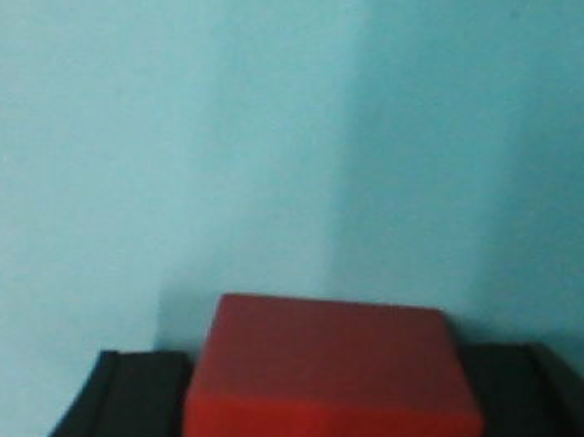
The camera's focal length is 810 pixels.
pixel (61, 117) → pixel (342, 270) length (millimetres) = 50
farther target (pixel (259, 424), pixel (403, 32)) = pixel (403, 32)
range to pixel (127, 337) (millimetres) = 134
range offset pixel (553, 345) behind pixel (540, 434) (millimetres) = 31
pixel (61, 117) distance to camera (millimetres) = 126
